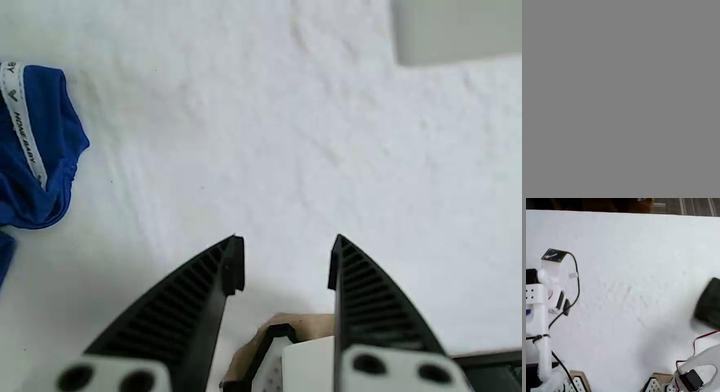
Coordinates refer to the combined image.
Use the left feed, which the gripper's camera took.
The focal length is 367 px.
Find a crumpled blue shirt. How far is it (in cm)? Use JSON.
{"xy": [36, 147], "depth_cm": 19.7}
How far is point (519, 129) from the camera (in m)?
0.204
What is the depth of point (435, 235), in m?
0.231
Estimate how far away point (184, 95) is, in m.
0.200
